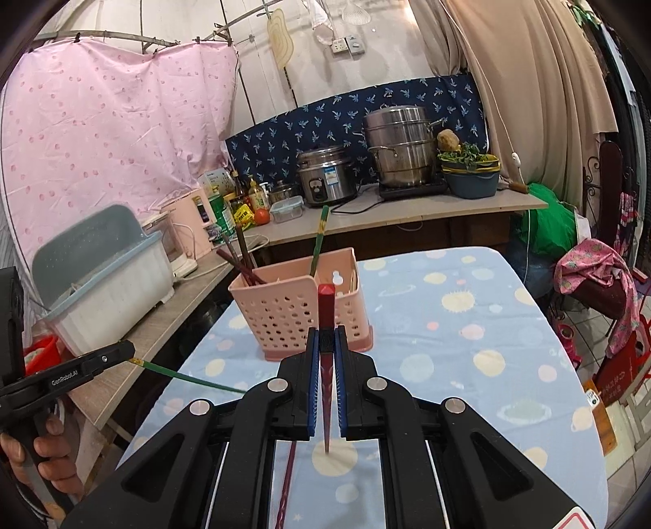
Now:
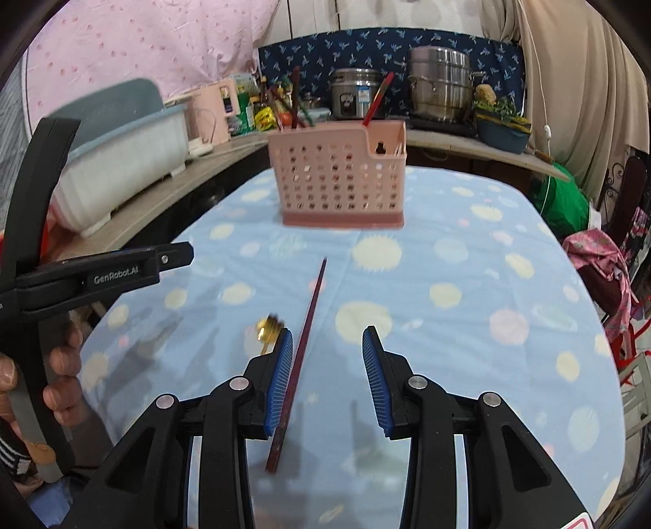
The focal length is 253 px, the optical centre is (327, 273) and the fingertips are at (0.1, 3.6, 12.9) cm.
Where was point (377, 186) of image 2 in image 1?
[337, 323]
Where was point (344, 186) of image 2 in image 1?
[307, 328]
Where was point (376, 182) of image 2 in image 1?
[335, 320]
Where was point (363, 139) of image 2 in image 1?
[313, 287]
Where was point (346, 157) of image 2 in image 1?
[302, 305]
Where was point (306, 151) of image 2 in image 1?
[266, 303]
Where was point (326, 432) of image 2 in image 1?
out of view
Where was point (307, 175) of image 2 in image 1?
[273, 322]
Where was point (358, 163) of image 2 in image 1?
[314, 309]
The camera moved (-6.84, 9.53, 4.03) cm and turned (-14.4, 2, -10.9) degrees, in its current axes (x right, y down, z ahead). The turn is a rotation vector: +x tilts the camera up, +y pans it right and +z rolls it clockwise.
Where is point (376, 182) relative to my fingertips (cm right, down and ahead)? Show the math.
Match in image 1: (335, 320)
Lens distortion: too large to triangulate
Depth by eye ≈ 31.0 cm
Right of the camera ≈ 6.5 cm
Down from the camera ≈ -11.9 cm
Offset = (right, down, depth) - fingertips = (6.5, -11.9, 31.0) - (0.1, 3.6, 12.9) = (6.4, -15.5, 18.1) cm
Between the fingers? no
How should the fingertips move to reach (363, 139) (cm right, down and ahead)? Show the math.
Match in image 1: (313, 287)
Lens distortion: too large to triangulate
Depth by eye ≈ 27.4 cm
Right of the camera ≈ 4.4 cm
Down from the camera ≈ -16.3 cm
Offset = (right, down, depth) - fingertips = (4.4, -16.3, 27.4) - (0.1, 3.6, 12.9) = (4.3, -19.9, 14.5) cm
Between the fingers? no
